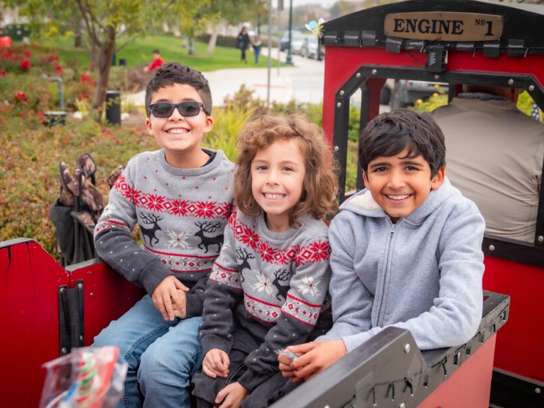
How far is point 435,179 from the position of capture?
2.13 meters

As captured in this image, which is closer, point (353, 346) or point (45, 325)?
point (353, 346)

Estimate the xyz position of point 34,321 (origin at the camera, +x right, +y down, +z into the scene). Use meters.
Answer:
(-0.81, 0.40, 2.27)

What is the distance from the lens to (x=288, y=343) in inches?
84.5

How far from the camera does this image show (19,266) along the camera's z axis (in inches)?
86.6

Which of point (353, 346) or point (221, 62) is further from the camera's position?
point (221, 62)

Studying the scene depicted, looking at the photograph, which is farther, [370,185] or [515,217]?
[515,217]

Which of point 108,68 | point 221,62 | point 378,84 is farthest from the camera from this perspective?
point 221,62

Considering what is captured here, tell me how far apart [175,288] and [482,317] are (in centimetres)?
109

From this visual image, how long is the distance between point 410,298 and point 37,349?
1271 millimetres

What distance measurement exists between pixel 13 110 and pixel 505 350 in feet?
26.4

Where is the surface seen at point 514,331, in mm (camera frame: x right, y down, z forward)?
(1021, 536, 2841)

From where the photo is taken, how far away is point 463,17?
2.71 m

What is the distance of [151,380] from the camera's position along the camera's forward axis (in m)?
2.23

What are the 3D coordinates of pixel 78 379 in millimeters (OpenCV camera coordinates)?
(-311, 281, 1069)

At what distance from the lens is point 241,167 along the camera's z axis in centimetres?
237

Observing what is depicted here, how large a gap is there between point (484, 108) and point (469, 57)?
0.57 metres

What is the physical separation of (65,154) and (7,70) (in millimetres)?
8478

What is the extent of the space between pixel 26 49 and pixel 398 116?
17.6 meters

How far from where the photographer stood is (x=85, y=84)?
13126 millimetres

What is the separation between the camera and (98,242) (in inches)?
101

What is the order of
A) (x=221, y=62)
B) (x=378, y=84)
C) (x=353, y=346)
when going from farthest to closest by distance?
1. (x=221, y=62)
2. (x=378, y=84)
3. (x=353, y=346)

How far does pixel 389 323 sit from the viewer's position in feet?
6.85
